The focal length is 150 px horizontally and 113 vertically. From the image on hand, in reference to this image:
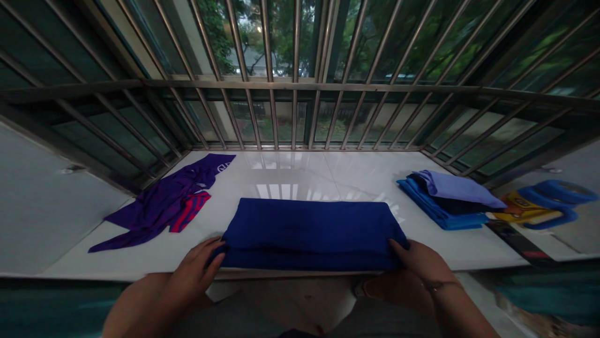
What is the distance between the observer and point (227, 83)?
0.58m

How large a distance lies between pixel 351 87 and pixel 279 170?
2.508 ft

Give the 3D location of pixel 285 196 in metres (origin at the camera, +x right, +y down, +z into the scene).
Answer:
(-0.101, 0.404, 1.398)

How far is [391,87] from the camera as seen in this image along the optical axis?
0.60 m

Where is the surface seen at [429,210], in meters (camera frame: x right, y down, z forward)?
(0.474, 0.216, 0.513)

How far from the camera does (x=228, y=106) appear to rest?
65.9 cm

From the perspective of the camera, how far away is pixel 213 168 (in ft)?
2.32

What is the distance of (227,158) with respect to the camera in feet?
2.63

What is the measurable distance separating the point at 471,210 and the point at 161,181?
1172mm

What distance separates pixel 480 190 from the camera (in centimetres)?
48.9

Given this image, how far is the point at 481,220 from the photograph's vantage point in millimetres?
486

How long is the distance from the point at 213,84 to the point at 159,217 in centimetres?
67.0

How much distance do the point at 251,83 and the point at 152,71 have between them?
0.40m

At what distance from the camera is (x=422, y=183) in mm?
553

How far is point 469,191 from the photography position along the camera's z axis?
1.569 feet

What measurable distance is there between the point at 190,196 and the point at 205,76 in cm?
63.3

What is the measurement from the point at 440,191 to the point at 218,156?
973mm

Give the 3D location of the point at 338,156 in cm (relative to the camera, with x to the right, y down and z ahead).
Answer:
(28.2, -7.0, 96.9)
